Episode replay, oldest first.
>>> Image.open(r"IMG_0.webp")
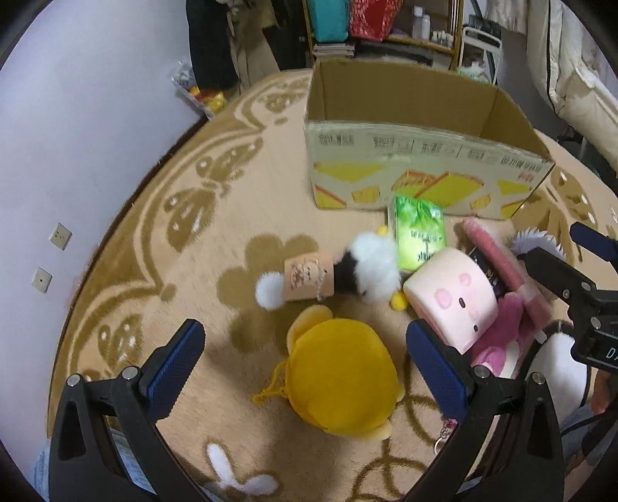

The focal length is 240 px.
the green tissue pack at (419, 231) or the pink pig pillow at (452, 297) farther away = green tissue pack
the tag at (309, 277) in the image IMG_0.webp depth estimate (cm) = 20.3
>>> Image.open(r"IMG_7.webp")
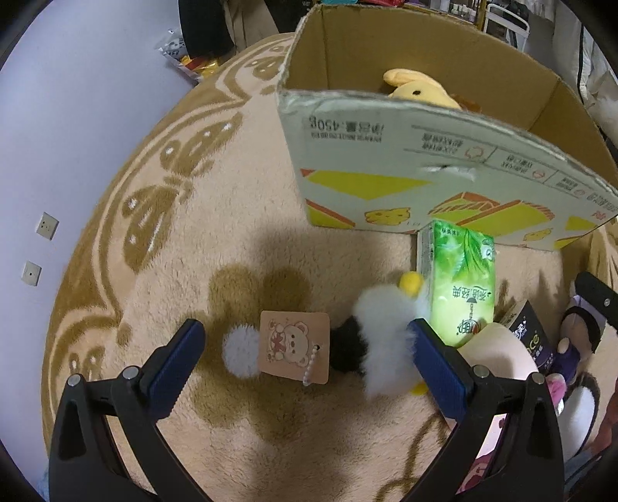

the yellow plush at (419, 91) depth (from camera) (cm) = 13.4
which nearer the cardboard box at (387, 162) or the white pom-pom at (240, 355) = cardboard box
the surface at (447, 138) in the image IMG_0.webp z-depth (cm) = 13.8
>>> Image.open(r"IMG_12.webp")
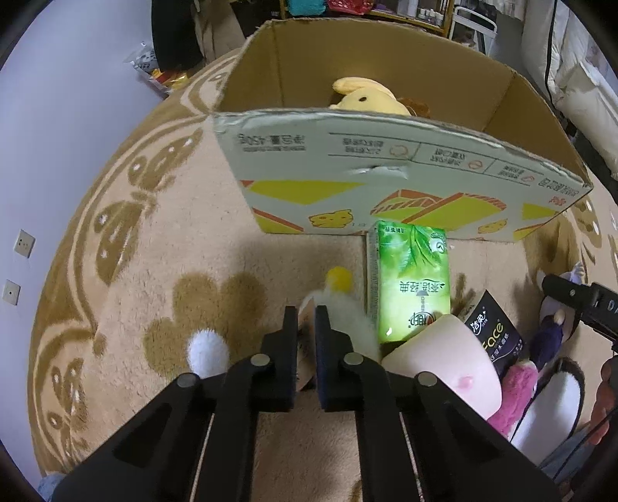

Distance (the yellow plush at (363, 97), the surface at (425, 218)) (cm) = 10.8
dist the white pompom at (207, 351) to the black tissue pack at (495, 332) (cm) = 20.6
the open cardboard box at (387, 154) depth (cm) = 8.7
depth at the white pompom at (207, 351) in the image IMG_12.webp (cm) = 14.6
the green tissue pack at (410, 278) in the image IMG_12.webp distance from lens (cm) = 13.2
